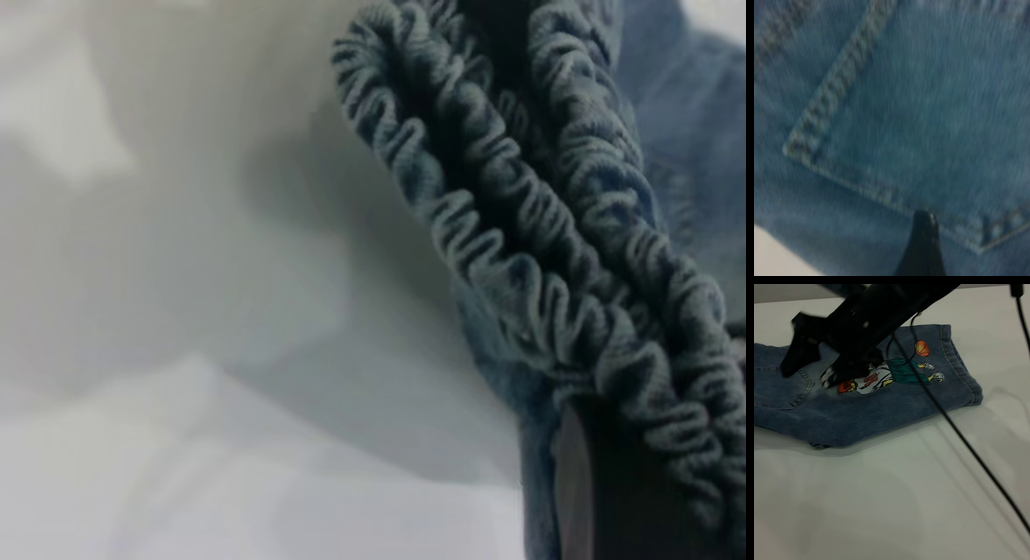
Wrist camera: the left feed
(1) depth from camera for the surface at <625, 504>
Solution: It's 3.6in away.
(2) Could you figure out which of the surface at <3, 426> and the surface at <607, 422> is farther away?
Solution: The more distant is the surface at <3, 426>.
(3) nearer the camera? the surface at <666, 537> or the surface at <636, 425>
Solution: That's the surface at <666, 537>.
